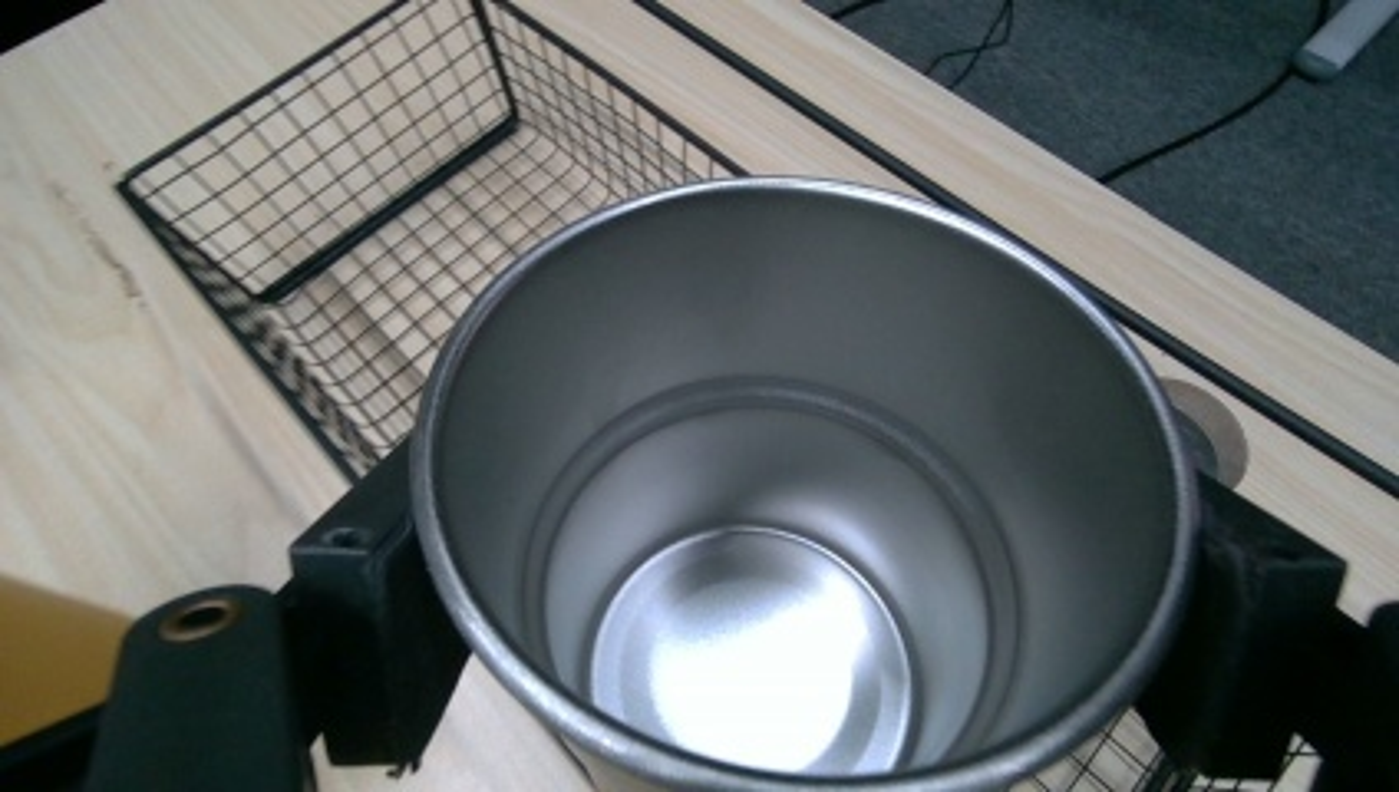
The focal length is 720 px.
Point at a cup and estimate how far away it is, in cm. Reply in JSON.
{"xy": [810, 496], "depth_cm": 13.3}
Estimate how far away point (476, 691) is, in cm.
23.8
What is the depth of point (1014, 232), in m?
0.31
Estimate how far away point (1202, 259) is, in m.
0.30
